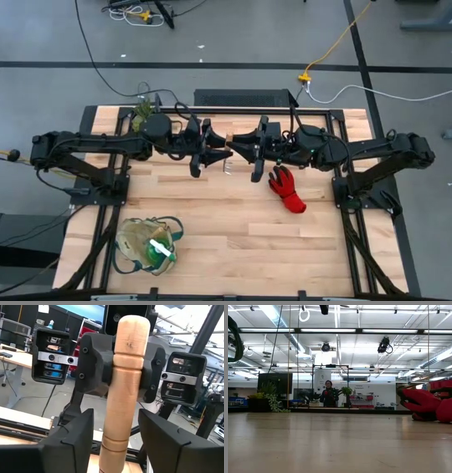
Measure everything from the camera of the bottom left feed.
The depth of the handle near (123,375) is 84 millimeters.
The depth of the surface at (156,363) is 149 millimeters.
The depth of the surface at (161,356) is 153 millimeters.
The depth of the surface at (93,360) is 140 millimeters.
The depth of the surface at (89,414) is 93 millimeters.
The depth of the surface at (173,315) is 4252 millimeters.
